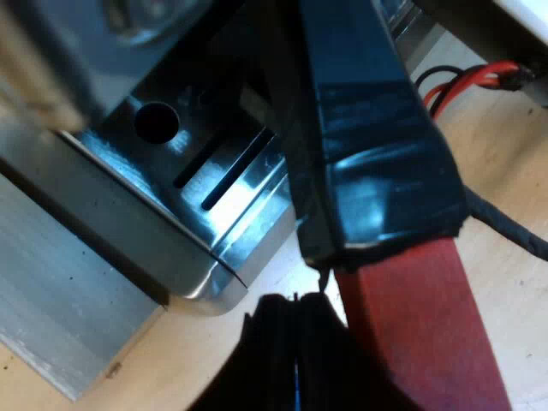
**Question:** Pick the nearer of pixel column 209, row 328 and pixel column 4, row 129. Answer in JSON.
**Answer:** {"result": "pixel column 4, row 129"}

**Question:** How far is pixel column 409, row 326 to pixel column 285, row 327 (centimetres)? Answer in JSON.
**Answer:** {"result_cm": 2.2}

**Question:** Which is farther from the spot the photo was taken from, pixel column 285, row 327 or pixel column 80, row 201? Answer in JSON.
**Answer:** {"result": "pixel column 80, row 201"}

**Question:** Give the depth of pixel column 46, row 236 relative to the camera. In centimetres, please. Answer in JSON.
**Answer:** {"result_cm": 21.6}

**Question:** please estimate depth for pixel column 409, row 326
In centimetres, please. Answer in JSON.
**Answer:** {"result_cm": 9.0}

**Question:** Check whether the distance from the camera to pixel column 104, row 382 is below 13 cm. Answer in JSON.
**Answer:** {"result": false}

